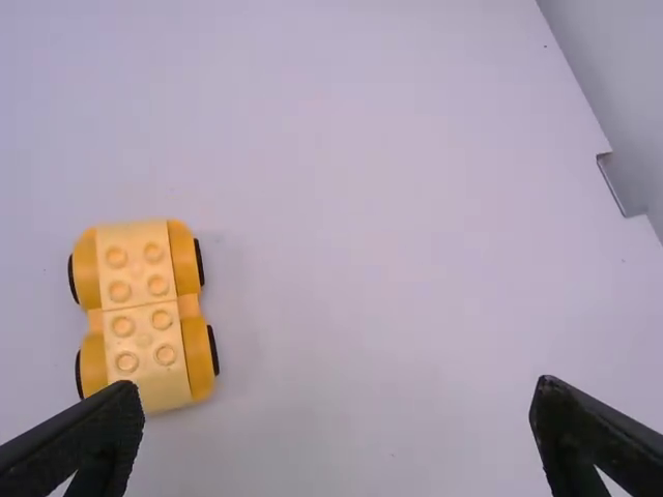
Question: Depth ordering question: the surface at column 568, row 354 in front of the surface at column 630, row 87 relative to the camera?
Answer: yes

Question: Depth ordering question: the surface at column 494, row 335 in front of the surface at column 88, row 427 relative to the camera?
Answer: no

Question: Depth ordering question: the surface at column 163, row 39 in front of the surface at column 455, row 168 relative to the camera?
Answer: yes

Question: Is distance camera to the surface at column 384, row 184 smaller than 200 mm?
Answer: no

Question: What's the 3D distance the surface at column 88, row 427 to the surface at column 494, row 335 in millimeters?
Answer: 259

